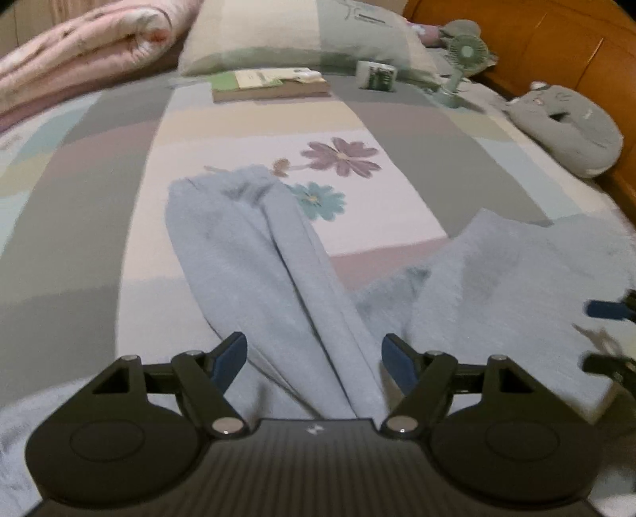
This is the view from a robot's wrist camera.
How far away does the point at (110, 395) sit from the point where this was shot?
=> 2.5 inches.
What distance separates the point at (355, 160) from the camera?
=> 15.6 inches.
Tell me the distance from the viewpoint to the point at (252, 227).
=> 12.0 inches.
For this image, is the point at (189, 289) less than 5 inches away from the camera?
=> No.
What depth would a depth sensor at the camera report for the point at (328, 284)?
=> 10.1 inches.
